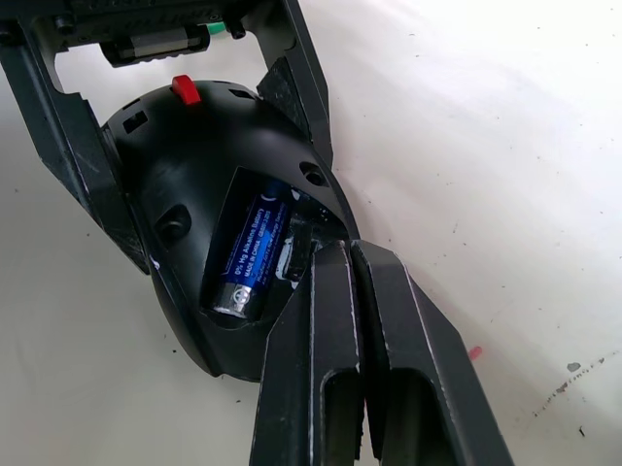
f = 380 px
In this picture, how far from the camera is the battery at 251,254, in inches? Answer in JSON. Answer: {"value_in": 4.1}
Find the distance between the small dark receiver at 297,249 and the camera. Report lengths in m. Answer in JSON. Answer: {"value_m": 0.110}
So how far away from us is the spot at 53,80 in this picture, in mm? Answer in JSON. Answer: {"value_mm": 99}
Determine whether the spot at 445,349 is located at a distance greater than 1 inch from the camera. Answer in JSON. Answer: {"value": true}
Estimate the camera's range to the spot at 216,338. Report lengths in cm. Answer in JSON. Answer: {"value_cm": 10.3}
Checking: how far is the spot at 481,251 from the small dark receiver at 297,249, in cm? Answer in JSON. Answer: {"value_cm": 6.6}
